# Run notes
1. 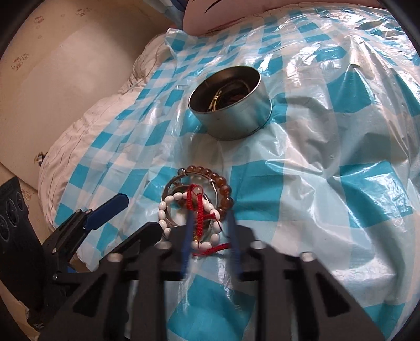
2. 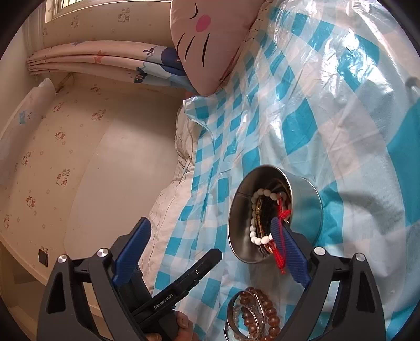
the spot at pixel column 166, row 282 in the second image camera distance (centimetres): 35.2
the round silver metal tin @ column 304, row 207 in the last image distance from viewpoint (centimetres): 10.8
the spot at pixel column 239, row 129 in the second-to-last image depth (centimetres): 17.5
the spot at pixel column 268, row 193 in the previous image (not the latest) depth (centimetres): 12.3
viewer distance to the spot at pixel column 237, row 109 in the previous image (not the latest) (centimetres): 15.4
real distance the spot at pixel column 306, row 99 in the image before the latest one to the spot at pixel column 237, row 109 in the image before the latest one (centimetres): 8.4
